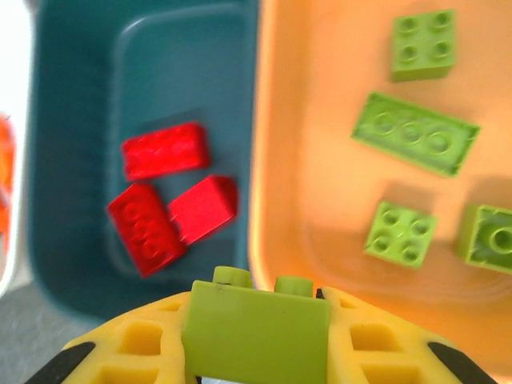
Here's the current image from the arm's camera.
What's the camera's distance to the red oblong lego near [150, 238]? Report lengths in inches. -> Its depth is about 9.2 in.
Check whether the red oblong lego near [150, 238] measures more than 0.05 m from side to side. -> Nope.
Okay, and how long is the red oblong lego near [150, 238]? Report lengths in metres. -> 0.065 m.
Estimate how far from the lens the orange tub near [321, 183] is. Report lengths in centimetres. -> 21.0 cm.
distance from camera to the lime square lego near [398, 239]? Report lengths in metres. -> Somewhere near 0.178 m.
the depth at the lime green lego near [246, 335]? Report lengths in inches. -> Roughly 2.5 in from the viewpoint.
